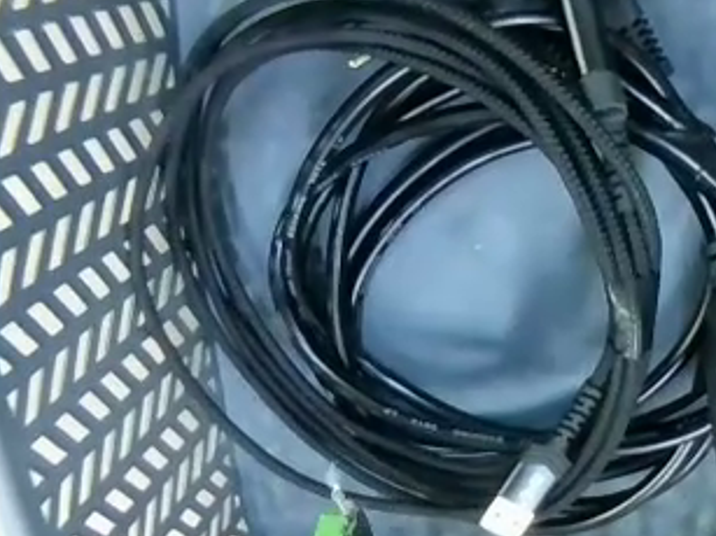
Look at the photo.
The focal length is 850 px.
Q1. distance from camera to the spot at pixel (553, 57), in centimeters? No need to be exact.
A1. roughly 21 centimeters

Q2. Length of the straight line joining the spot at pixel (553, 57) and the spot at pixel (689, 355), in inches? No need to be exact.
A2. roughly 4 inches

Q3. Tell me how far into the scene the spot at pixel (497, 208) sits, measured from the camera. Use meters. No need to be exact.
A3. roughly 0.27 meters

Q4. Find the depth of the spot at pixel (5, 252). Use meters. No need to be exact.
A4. roughly 0.21 meters

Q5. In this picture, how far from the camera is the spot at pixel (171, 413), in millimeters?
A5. roughly 293 millimeters

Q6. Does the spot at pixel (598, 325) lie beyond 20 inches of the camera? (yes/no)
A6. no

